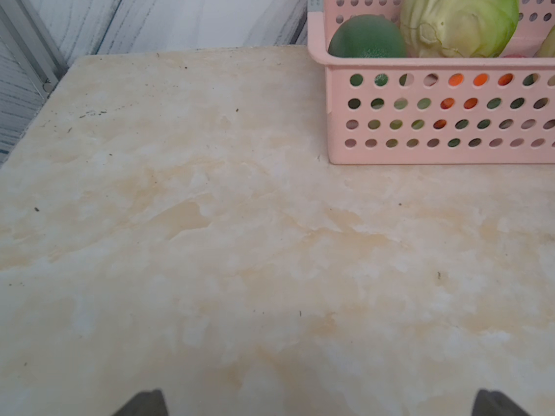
Relative to the table at x=285, y=259, how far back does the point at x=75, y=222 sit in cm?
Answer:
3.2 centimeters
For this image, is the point at x=372, y=291 less than 9.1 centimeters away from the camera?
Answer:
no
Where along the depth axis is the point at x=334, y=237, counting from the camera in cm?
Answer:
21.3 centimeters
What's the depth to the point at x=426, y=151 in cm?
Answer:
23.2 centimeters
what depth is the point at x=188, y=242 at
(Unit: cm)
Answer:
22.0 centimeters
whats closer to the camera the point at x=417, y=107 or the point at x=180, y=148
Answer:
the point at x=417, y=107
How distant is the table at x=285, y=259 from the point at x=75, y=222 in cm?
Answer:
14.9 centimeters
